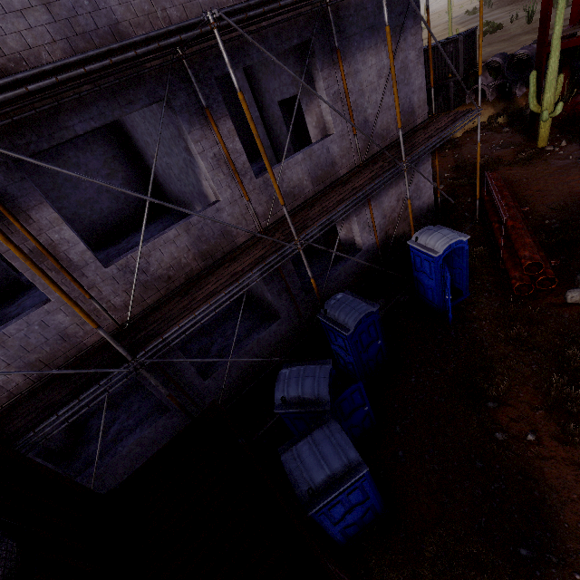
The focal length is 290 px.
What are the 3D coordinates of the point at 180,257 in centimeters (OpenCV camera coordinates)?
(-256, -75, 679)

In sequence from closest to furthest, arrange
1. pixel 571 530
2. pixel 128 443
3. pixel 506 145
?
pixel 571 530 < pixel 128 443 < pixel 506 145

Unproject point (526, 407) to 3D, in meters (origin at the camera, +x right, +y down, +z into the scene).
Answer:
(5.15, 2.56, 6.33)

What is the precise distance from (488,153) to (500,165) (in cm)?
219

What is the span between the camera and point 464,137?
64.7ft

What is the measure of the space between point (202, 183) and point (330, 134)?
396 centimetres

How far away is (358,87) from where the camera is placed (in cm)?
834

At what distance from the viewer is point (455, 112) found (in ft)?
31.7

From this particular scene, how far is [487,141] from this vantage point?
18000mm

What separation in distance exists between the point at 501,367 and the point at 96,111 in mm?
10211

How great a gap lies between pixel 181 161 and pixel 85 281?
468 cm

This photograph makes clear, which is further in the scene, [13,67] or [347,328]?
[347,328]

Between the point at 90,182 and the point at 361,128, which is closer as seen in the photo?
the point at 361,128

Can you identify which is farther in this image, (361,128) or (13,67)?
(361,128)

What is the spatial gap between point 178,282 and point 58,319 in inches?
94.2

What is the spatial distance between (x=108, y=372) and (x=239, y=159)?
17.4 feet

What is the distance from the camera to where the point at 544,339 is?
7.29 metres

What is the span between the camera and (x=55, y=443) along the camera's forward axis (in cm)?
891

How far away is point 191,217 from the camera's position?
6676 millimetres

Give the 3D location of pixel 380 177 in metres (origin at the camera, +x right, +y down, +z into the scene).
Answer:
(2.41, -3.02, 7.75)

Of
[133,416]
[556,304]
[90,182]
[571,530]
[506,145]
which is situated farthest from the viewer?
[506,145]

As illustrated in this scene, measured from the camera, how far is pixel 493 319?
323 inches

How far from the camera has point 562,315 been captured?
25.0 feet
